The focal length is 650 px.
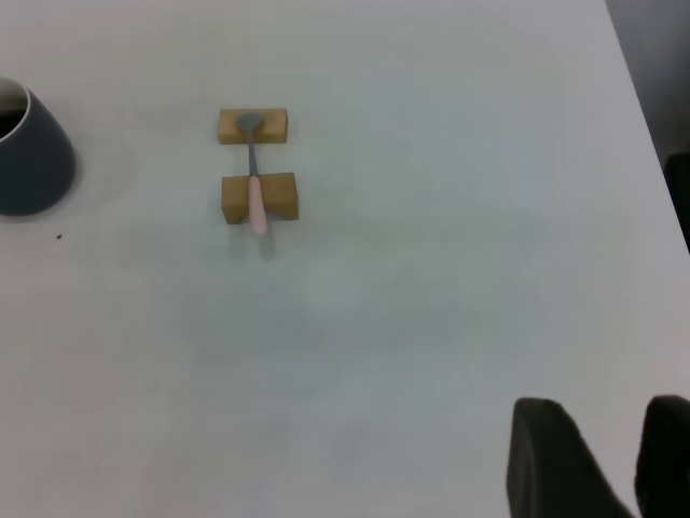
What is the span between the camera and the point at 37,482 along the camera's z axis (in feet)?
1.490

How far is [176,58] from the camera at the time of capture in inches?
26.26

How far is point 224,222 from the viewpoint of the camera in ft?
1.853

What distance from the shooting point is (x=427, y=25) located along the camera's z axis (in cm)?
69.1

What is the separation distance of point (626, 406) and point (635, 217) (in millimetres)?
173

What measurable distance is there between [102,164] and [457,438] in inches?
15.32

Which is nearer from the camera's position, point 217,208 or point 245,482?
point 245,482

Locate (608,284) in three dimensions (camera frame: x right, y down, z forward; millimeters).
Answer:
(217, 16, 533)

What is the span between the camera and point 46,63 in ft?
2.178

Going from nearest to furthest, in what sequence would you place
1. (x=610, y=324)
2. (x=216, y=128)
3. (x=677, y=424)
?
(x=677, y=424) → (x=610, y=324) → (x=216, y=128)

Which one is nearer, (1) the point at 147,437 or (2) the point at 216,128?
(1) the point at 147,437

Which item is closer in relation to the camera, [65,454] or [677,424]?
[677,424]

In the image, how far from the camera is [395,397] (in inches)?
19.06

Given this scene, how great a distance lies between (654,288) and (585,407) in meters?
0.123

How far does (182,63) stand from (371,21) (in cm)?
20.1

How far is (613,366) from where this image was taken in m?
0.497

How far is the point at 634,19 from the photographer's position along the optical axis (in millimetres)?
963

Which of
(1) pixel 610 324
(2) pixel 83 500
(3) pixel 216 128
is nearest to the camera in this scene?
(2) pixel 83 500

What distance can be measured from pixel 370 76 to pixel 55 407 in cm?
41.4

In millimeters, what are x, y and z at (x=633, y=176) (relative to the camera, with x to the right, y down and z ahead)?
(262, -79, 589)

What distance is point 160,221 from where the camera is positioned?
0.565m

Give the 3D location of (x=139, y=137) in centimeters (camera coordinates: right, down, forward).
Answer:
(-18.6, -11.8, 61.4)

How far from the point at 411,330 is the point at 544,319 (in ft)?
0.346
